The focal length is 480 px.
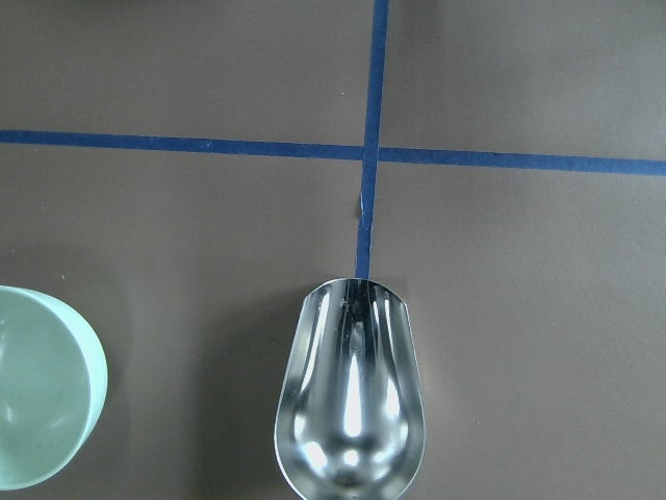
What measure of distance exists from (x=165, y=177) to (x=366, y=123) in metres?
0.154

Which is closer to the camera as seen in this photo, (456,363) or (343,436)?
(343,436)

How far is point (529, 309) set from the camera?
0.339m

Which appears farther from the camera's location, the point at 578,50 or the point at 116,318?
the point at 116,318

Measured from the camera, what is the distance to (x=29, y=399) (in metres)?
0.363

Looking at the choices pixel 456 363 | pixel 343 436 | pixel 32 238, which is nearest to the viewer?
pixel 343 436

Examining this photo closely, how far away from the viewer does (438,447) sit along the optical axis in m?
0.348

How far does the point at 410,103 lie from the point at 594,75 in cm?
12.6

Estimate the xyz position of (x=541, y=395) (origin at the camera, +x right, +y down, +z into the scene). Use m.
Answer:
(0.147, 0.104, 0.341)

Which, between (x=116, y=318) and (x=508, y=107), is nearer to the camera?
(x=508, y=107)

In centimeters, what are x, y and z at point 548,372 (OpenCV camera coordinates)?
(15.2, 8.8, 34.0)

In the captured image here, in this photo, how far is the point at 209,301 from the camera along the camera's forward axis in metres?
0.359

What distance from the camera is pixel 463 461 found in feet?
1.138

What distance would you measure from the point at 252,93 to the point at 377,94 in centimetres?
9.1

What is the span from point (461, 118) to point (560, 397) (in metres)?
0.209

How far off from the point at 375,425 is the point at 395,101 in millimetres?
225

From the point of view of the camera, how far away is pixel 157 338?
0.364m

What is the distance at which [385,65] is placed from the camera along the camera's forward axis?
0.341m

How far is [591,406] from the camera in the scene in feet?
1.109

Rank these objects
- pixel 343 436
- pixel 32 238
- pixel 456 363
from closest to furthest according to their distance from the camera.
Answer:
pixel 343 436
pixel 456 363
pixel 32 238

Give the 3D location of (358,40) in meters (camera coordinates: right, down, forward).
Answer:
(0.017, -0.148, 0.342)

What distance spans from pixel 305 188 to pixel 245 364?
13.8 centimetres

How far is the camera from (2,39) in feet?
1.196
